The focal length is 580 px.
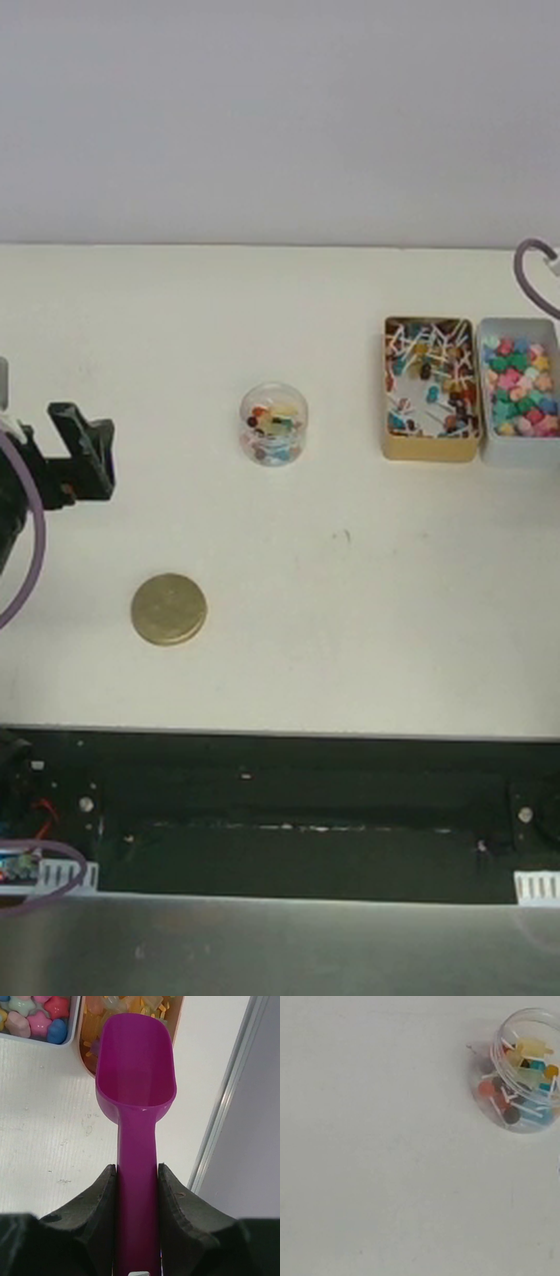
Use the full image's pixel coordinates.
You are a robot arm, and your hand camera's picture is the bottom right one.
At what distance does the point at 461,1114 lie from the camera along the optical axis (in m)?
0.480

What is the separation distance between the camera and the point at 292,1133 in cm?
43.9

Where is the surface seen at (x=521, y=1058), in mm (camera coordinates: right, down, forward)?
(84, -66, 487)

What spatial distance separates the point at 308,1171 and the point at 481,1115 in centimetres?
14.9

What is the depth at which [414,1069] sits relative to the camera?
488 millimetres

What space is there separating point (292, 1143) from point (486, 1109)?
0.159m

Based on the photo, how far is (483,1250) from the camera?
43.3 centimetres

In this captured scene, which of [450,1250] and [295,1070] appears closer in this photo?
[450,1250]

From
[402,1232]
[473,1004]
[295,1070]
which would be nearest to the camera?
[402,1232]

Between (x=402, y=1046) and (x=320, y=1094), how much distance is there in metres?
0.086

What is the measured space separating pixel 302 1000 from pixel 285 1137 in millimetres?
131

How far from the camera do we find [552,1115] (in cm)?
47.8

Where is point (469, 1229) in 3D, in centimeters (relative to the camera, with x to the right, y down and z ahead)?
(3.5, 6.7, 43.7)

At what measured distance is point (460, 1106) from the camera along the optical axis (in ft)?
1.585

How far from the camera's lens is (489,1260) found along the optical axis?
0.430 meters

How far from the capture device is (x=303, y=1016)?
48.6cm
